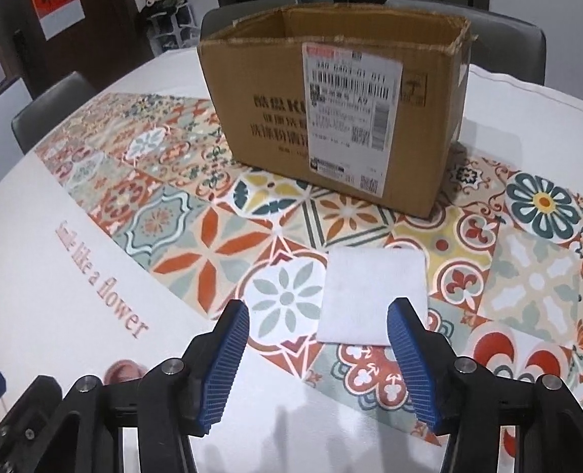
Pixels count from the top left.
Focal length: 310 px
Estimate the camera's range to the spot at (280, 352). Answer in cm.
Its depth is about 21.3 cm.

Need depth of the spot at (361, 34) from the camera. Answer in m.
It's roughly 0.285 m from the lens.

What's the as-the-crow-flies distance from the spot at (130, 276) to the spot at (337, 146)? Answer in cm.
Just about 23.3 cm.

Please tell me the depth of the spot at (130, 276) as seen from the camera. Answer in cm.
I'd estimate 28.5 cm.

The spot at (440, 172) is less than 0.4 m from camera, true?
yes

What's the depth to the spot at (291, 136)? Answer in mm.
Maybe 270 mm.

